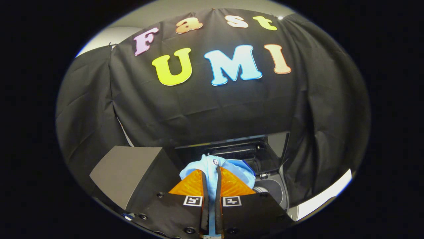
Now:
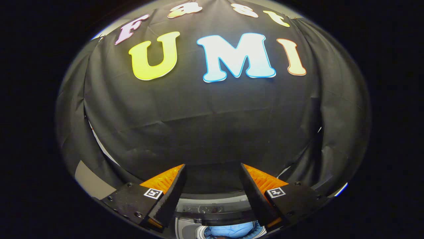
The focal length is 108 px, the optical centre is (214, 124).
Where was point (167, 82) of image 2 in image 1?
[186, 86]
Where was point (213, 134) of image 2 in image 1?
[221, 122]
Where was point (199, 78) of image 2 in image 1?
[209, 83]
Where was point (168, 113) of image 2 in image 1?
[188, 108]
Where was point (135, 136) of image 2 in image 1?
[161, 128]
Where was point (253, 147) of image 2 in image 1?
[253, 132]
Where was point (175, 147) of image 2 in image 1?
[194, 134]
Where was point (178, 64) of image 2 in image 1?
[192, 74]
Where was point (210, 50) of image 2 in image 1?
[214, 62]
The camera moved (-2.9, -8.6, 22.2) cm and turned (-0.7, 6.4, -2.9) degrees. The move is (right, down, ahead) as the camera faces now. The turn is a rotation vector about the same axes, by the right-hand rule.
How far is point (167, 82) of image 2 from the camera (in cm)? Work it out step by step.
Match in image 1: (186, 86)
Lens distortion: too large to triangulate
Depth: about 47.0 cm
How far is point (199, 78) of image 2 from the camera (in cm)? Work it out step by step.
Match in image 1: (209, 83)
Lens distortion: too large to triangulate
Depth: about 46.5 cm
